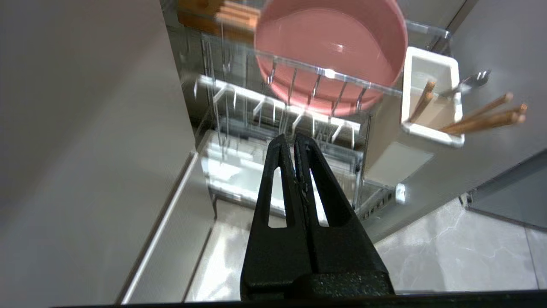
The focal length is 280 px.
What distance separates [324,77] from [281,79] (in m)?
0.067

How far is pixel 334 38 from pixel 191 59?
0.811 feet

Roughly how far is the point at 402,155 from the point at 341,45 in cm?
18.5

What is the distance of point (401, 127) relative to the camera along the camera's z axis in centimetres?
33.5

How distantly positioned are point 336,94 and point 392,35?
0.345 ft

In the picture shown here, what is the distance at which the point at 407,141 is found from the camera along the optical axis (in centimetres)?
34.8

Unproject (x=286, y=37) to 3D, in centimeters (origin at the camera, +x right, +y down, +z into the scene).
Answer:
(1.8, -18.0, 41.7)

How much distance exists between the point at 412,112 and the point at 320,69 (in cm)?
13.6

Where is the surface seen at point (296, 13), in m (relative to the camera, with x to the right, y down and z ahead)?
(0.033, -0.210, 0.406)

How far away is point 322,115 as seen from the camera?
0.446 metres

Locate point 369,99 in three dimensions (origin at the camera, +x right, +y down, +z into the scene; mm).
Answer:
(138, -85, 403)

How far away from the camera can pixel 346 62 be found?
41.6cm

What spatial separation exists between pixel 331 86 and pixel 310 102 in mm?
41

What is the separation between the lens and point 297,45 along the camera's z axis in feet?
1.381

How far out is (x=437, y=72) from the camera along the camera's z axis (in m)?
0.387

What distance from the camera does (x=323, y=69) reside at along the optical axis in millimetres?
392

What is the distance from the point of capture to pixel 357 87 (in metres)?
0.398

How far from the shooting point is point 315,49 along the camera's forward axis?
1.381 ft
